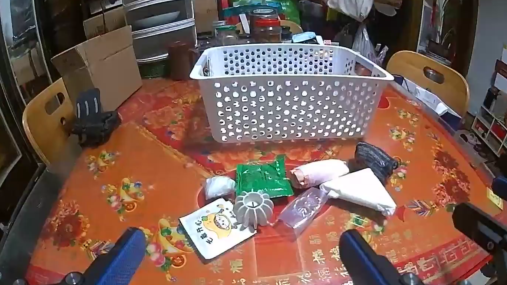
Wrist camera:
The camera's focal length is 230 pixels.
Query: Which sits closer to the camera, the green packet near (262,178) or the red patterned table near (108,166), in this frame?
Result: The green packet.
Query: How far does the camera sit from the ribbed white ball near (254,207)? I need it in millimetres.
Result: 235 millimetres.
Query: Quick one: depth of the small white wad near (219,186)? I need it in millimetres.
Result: 275 millimetres.
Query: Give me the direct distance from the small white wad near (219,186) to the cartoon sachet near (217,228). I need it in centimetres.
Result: 5.3 centimetres.
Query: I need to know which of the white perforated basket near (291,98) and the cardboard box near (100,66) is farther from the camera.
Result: The cardboard box.
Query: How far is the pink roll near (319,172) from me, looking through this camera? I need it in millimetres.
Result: 275 millimetres.
